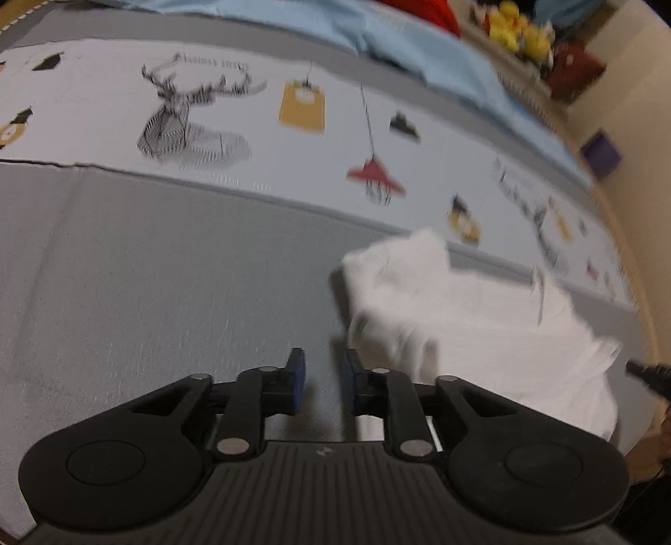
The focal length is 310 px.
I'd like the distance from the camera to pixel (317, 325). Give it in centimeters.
24.9 centimeters

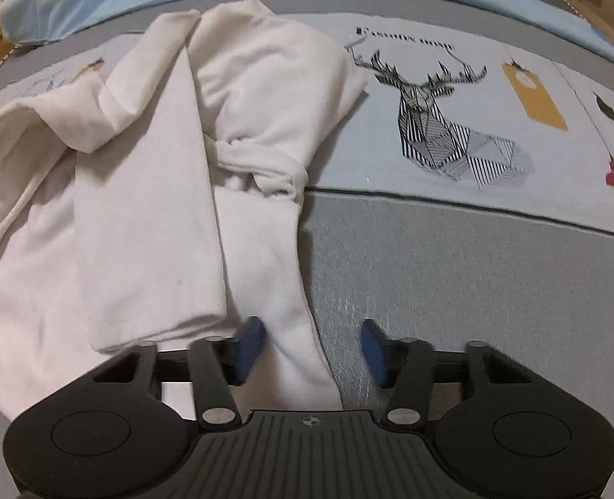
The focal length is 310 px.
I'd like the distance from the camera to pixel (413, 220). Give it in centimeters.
18.7 centimeters

